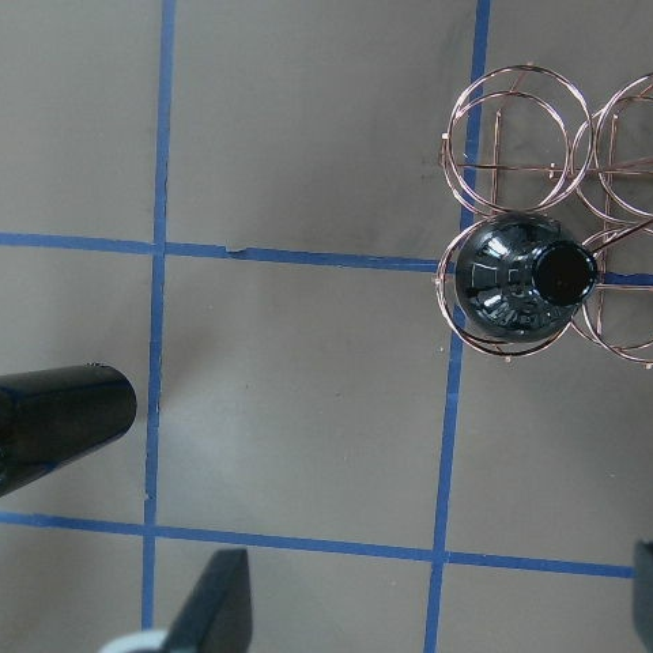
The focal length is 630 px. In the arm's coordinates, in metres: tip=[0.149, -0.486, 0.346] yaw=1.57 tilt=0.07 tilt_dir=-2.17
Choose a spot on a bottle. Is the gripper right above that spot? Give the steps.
Bottle: at (21, 425)
Going straight down, the gripper lands at: (433, 376)
Gap right in the image ≈ -0.240 m
Gap up in the image ≈ -0.006 m
Image right, in the arm's axes = (cos(yaw), sin(yaw)) = (cos(1.57), sin(1.57)) = (0.001, 1.000)
Image up, in the arm's axes = (-sin(yaw), cos(yaw)) = (-1.000, 0.001)
Move = gap right × image right + gap up × image up = -0.240 × (0.001, 1.000) + (-0.006) × (-1.000, 0.001) = (0.006, -0.240) m
New position = tip + move = (0.149, -0.486) + (0.006, -0.240) = (0.155, -0.726) m
Distance to move = √(0.006² + (-0.240)²) = 0.240 m
Lined up (within 0.02 m)? 0.240 ≥ 0.02, so no
